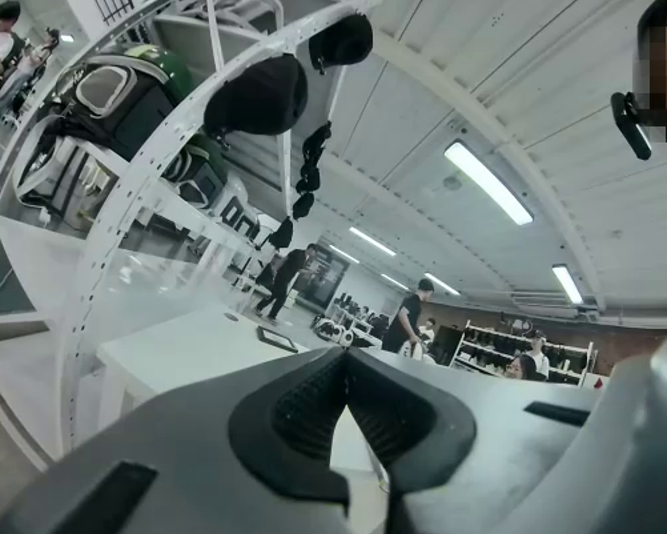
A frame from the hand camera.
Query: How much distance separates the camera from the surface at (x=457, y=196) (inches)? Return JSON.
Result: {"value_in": 91.6}
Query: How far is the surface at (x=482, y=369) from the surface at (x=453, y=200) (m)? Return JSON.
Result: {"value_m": 3.517}
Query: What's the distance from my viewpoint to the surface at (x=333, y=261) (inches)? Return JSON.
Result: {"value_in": 193.1}
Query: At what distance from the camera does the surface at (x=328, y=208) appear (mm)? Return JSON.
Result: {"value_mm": 4822}
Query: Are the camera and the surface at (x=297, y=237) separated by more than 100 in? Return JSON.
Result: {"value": true}
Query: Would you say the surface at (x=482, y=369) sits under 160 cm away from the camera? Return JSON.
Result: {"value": false}
